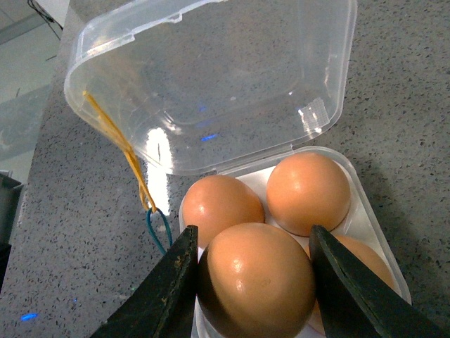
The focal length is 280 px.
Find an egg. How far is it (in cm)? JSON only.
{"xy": [256, 289], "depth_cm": 7.8}
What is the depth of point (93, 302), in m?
0.201
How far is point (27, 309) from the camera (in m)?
0.217
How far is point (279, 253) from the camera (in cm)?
8.4
